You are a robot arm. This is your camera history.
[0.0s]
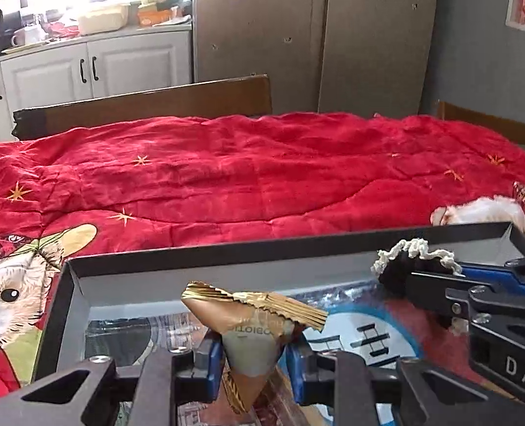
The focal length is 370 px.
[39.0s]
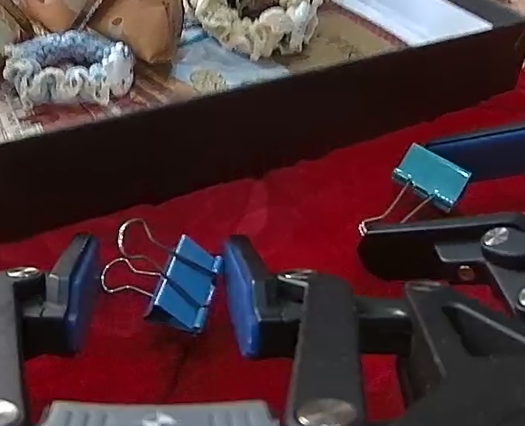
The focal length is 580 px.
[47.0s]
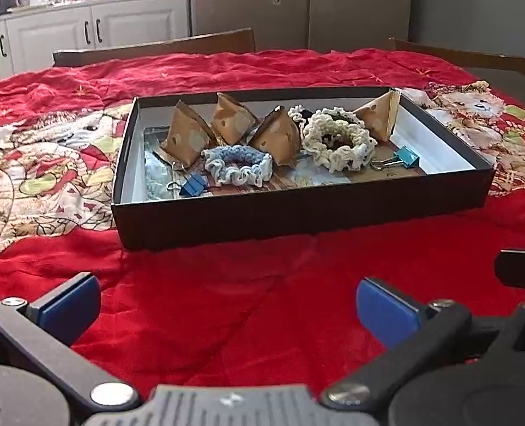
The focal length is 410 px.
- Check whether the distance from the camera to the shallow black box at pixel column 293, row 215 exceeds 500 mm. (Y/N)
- N
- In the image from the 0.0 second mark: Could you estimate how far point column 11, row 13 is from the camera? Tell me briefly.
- The camera is 1302 mm from point column 11, row 13.
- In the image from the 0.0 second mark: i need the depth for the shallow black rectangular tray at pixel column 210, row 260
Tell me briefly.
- The camera is 204 mm from the shallow black rectangular tray at pixel column 210, row 260.
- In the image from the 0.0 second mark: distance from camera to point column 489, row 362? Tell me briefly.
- Roughly 95 mm from the viewpoint.
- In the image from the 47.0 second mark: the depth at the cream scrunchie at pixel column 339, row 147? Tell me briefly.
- Close to 391 mm.
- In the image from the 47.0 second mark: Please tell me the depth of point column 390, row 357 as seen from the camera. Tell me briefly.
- Somewhere near 76 mm.
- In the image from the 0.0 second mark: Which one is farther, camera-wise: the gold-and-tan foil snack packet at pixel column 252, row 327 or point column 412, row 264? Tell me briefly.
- Probably point column 412, row 264.
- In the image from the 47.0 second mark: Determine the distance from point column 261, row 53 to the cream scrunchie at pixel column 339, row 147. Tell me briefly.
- Approximately 392 mm.
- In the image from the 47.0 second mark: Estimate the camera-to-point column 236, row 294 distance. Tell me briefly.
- Around 259 mm.
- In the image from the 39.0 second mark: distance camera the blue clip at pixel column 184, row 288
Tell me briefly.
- I'd say 153 mm.
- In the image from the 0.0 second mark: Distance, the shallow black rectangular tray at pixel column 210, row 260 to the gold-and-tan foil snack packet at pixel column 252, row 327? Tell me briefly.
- Around 80 mm.
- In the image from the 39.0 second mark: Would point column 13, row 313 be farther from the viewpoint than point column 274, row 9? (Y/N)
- N
